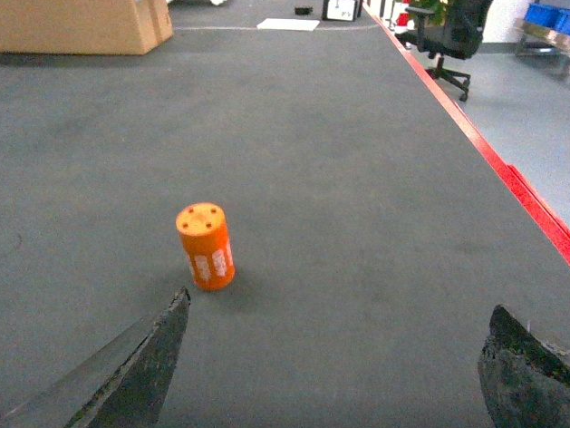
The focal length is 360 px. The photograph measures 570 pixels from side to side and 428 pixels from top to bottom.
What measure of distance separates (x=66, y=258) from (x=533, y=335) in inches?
17.95

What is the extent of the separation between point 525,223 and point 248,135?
0.455 metres

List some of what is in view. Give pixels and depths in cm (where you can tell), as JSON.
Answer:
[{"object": "office chair", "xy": [446, 38]}, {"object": "orange cap", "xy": [204, 246], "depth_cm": 33.6}]

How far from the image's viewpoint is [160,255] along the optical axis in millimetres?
419

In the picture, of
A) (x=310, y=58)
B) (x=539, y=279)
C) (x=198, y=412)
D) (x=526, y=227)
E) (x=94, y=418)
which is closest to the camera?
(x=94, y=418)

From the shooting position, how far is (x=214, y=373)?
0.310m

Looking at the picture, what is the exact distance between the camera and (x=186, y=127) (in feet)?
2.284

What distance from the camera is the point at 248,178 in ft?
1.805

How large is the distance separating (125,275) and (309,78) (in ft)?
2.294

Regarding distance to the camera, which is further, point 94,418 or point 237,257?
point 237,257

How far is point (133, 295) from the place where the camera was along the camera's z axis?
14.75 inches

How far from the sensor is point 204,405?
0.293 metres

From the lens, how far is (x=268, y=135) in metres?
0.668

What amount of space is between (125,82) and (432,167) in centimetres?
75.1

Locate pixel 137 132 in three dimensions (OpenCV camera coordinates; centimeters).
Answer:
(-27.3, -15.0, 68.0)

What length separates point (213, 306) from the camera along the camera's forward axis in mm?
362

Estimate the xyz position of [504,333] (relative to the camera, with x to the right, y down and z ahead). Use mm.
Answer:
(54, 30, 89)
